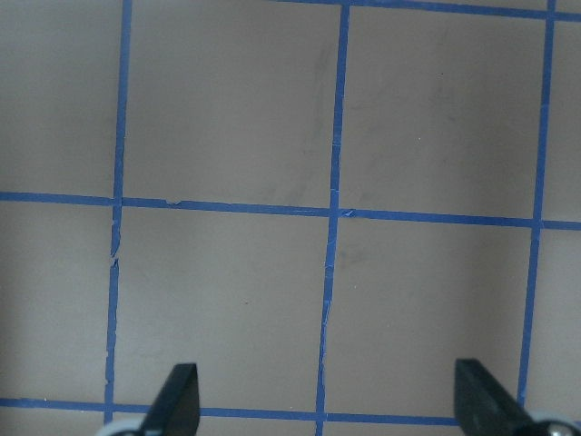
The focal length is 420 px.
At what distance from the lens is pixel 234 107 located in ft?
1.556

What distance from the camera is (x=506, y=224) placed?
0.488 m

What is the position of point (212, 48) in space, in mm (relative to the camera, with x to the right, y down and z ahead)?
(-88, -191, 471)

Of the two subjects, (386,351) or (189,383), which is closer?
(189,383)

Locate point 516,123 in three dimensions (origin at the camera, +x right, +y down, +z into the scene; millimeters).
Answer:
(258, -110, 483)

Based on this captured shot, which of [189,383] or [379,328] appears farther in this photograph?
[379,328]

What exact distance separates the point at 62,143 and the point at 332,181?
0.307 meters

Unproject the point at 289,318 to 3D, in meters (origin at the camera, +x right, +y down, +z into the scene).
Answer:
(-0.003, 0.114, 0.486)

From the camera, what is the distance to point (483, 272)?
19.29 inches

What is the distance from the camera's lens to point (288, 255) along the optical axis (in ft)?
1.585

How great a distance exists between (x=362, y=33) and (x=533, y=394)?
0.467m

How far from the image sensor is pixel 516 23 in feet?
1.569

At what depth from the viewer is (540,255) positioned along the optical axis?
0.491 metres

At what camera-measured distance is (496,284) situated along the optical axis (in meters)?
0.491

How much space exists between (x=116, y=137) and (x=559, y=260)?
1.735 feet

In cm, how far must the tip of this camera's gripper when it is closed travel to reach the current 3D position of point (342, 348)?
34.5

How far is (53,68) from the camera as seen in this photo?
467 mm

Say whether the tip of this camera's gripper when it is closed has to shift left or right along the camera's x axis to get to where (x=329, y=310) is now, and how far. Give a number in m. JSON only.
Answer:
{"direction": "right", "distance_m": 0.032}

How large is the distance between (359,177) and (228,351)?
0.251 metres

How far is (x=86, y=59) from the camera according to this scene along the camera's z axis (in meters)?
0.468

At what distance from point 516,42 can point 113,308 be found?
21.70 inches

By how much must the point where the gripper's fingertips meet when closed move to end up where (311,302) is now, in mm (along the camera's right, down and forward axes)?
(11, 37, 326)

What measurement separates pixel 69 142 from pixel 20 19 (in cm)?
14.5

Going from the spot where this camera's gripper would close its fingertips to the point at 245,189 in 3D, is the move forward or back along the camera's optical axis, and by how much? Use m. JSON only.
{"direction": "forward", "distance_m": 0.318}
